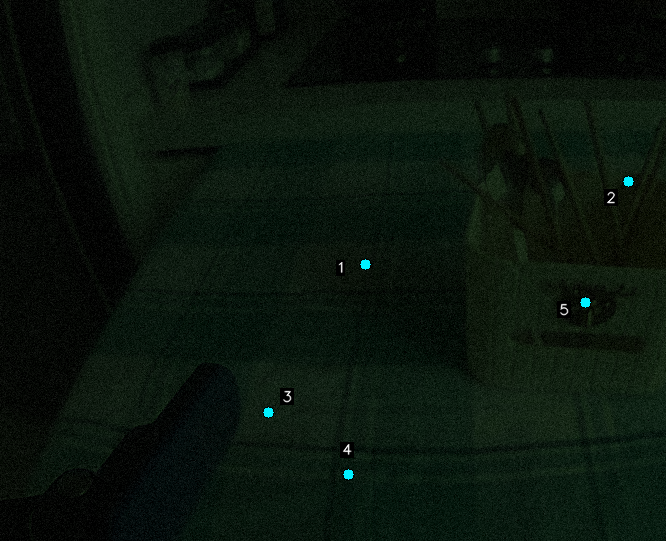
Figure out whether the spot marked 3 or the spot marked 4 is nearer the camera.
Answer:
That would be the spot marked 4.
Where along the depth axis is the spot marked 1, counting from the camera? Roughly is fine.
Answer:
The spot marked 1 sits about 0.54 m away.
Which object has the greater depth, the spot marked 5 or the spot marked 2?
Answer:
The spot marked 2 is the more distant one.
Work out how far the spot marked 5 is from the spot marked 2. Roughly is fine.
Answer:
About 0.13 m.
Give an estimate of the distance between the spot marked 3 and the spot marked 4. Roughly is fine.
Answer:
I get 0.09 m.
